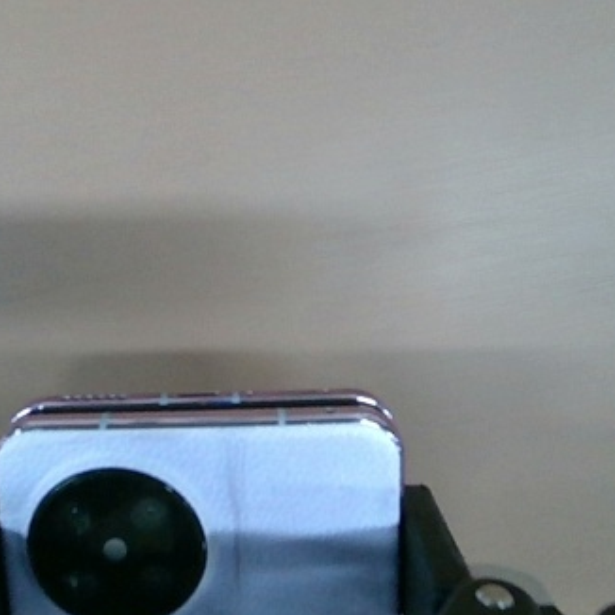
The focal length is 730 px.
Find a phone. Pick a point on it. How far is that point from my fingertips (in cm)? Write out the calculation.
Where the fingertips would meet: pixel (207, 508), depth ≈ 16.4 cm
Phone: pixel (199, 544), depth ≈ 13.0 cm
Ahead = object depth - fingertip depth = 13.0 - 16.4 = -3.4 cm
Right of the fingertips ≈ 0.1 cm
Down from the fingertips ≈ -0.6 cm
Total distance = sqrt(ahead^2 + right^2 + down^2) = sqrt((-3.4)^2 + 0.1^2 + (-0.6)^2) = 3.5 cm
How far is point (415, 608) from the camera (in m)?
0.130
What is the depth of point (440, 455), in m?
0.212
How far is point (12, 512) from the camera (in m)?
0.132
